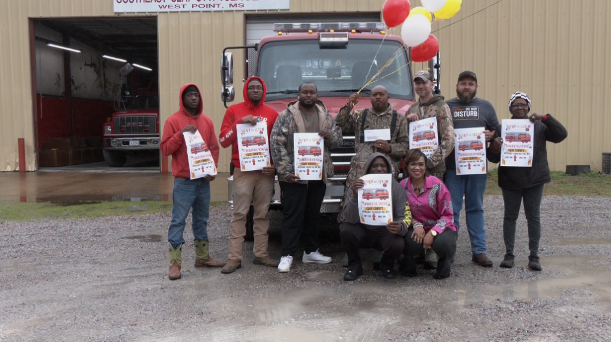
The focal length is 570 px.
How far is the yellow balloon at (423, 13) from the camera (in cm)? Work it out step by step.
Edges: (410, 10), (433, 16)
True span ≈ 24.7 cm
Apparent span = √((433 − 410)² + (16 − 10)²) = 24 px
Depth = focal length × true span / apparent span = 570 × 24.7 / 24 = 586.6 cm
